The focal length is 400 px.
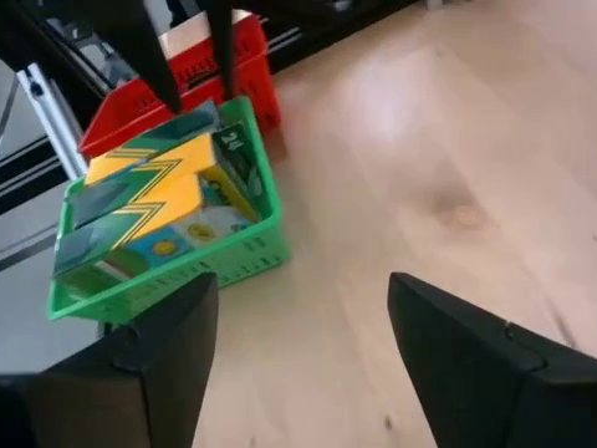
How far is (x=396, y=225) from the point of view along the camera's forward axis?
247mm

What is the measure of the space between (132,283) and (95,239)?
32 mm

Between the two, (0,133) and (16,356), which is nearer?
(16,356)

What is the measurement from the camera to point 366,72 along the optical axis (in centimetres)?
32.7

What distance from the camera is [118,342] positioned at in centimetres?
6.5

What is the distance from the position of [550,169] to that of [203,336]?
22.3 cm

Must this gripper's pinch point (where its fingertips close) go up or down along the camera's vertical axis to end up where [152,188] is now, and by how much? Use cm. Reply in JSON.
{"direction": "up", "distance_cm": 3.8}

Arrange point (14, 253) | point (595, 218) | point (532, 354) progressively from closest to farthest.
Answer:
point (532, 354) → point (595, 218) → point (14, 253)

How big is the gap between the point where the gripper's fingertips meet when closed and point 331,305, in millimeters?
129

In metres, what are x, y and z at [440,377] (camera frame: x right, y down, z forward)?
(0.028, 0.031, 0.083)

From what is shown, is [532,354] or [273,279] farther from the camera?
[273,279]

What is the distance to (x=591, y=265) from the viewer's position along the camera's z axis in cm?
20.1

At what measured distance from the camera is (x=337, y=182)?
0.918ft

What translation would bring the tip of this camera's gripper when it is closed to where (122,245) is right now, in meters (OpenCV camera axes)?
(-0.097, -0.006, 0.101)

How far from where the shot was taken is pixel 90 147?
0.981 ft

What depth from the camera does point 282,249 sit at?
245mm

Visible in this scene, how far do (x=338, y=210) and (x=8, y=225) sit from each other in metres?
2.248

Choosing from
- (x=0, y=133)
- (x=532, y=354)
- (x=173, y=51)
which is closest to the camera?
(x=532, y=354)

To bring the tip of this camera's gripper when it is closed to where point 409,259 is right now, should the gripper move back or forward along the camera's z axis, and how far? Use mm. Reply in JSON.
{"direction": "forward", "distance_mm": 123}

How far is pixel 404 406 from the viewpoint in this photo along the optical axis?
7.71 inches

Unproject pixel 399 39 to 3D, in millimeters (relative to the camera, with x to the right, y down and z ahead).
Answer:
(82, -150, 334)

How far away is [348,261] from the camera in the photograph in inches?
9.66

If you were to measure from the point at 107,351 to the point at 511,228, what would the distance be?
216 mm

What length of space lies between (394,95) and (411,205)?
10.0cm

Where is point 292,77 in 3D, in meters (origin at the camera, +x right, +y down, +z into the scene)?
(-0.006, -0.129, 0.357)

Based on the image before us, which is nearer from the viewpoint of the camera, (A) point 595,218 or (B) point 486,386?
(B) point 486,386

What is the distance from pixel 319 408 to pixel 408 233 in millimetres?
109
